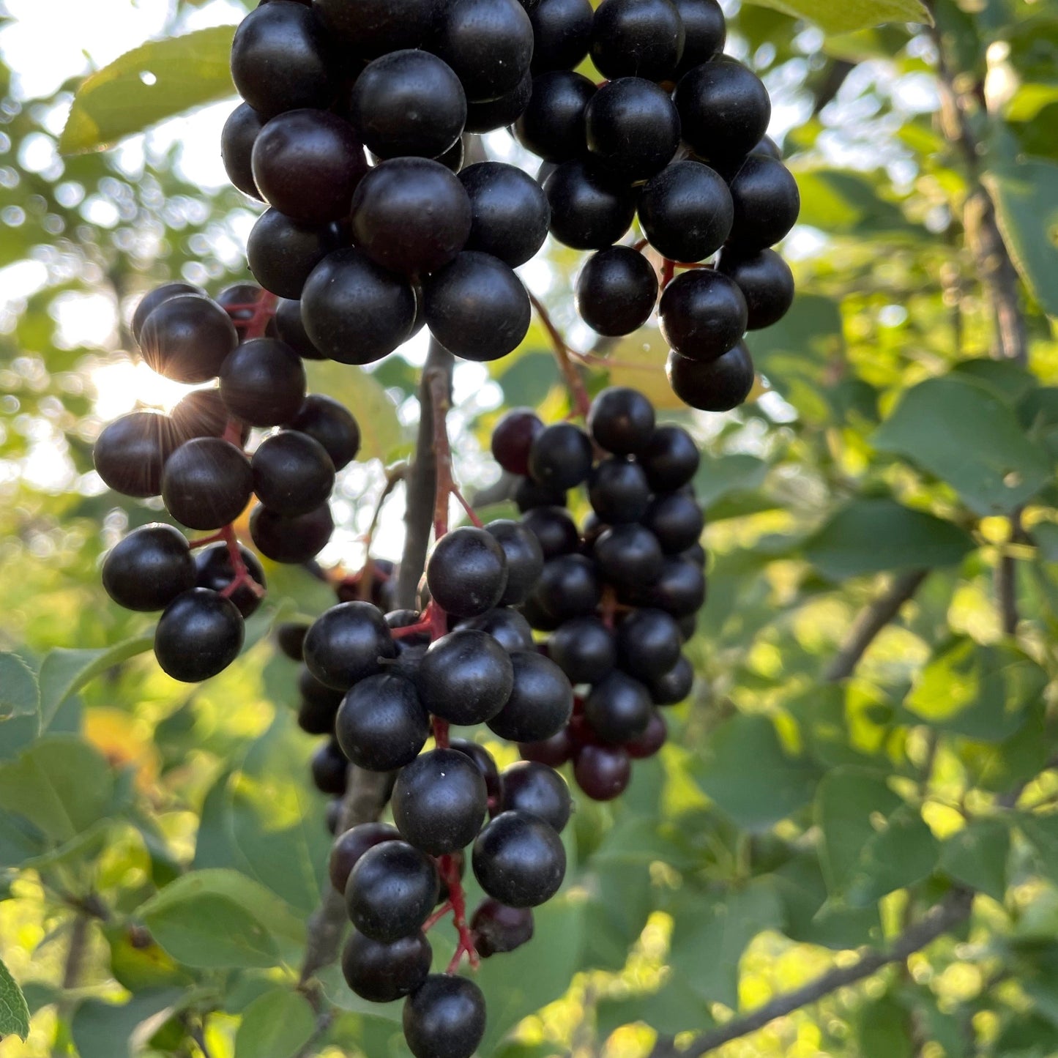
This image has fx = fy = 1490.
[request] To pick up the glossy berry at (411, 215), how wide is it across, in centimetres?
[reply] 1.1
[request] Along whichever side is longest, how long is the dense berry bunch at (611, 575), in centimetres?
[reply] 5.4
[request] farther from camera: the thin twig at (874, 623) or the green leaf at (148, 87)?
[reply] thin twig
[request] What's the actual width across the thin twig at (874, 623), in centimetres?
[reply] 0.5
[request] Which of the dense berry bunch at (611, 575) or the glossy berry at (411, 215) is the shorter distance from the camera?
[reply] glossy berry
